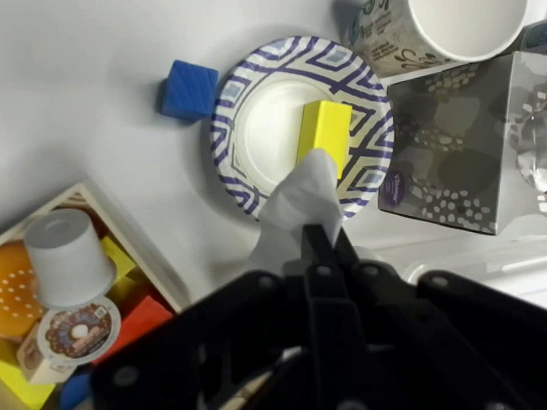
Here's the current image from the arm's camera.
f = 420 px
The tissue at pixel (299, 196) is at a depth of 18 cm.
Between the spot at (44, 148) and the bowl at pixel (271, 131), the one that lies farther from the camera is the bowl at pixel (271, 131).
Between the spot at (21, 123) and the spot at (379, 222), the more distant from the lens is the spot at (379, 222).
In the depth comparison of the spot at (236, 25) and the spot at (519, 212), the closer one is the spot at (519, 212).
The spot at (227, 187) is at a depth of 32 cm.
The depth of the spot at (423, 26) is 27 cm.
